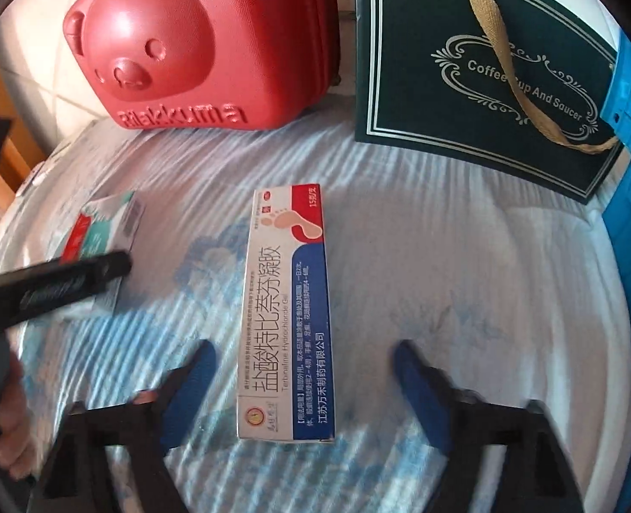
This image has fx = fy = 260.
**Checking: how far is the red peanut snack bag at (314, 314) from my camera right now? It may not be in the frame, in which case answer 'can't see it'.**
can't see it

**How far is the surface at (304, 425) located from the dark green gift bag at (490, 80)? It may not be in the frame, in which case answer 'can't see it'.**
0.227 meters or so.

